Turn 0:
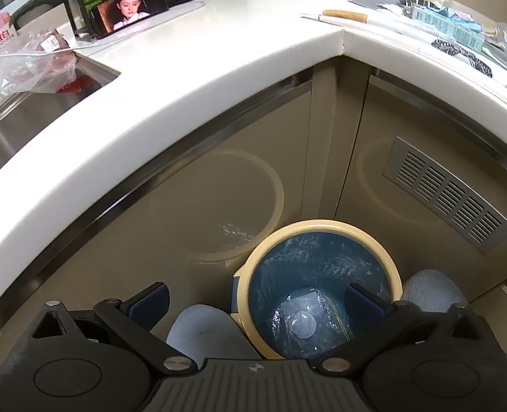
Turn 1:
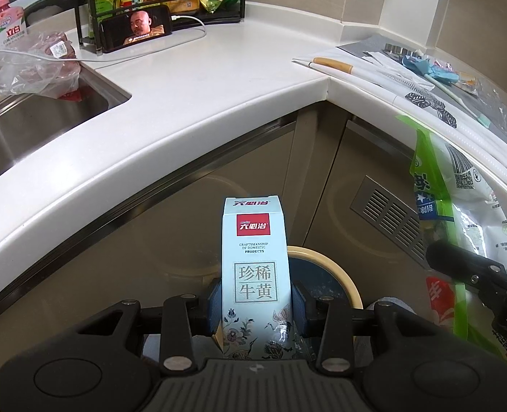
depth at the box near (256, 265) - 0.153 m
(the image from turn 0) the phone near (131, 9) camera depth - 0.395 m
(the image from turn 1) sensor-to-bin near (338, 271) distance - 0.522 m
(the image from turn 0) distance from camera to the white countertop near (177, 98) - 0.192 m
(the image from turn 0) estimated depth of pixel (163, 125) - 0.194 m
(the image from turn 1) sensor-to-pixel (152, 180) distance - 0.237 m
